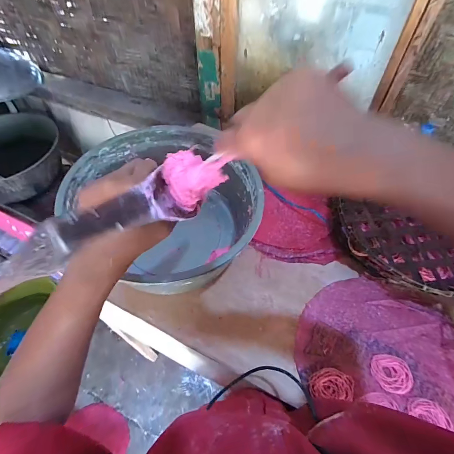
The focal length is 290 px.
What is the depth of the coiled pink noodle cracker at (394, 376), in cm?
56.0
